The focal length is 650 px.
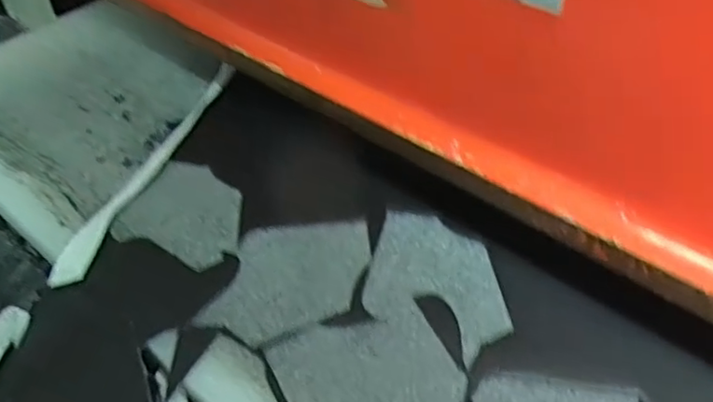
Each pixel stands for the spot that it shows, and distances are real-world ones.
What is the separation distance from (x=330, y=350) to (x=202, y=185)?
7.72 inches

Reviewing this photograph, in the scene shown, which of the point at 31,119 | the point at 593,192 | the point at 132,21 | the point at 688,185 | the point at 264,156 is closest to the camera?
the point at 688,185

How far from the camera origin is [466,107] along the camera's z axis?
1.517ft

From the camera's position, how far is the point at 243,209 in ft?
1.787

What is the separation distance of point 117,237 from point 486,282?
0.293m

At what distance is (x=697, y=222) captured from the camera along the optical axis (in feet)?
1.290

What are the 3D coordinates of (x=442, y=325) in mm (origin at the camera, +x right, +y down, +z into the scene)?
(61, 88, 454)

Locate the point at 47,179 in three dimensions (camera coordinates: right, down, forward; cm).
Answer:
(-27.6, -2.0, 57.5)

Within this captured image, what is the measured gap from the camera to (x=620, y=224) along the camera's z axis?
421 mm

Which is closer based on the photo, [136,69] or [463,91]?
[463,91]

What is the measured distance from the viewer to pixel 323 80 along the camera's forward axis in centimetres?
54.0

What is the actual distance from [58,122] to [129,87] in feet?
0.249

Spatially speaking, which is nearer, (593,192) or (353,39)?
(593,192)

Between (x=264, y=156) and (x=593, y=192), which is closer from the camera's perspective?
(x=593, y=192)

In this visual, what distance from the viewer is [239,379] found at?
42.6cm

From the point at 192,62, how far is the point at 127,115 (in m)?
0.091

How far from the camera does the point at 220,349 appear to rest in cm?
44.7

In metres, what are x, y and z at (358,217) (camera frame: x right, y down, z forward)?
(0.002, 0.013, 0.526)

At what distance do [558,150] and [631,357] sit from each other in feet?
0.478

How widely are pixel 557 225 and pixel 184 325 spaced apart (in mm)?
271

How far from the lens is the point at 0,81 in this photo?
26.84 inches

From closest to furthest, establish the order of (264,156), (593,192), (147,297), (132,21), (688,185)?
(688,185) < (593,192) < (147,297) < (264,156) < (132,21)

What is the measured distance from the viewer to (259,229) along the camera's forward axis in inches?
20.77
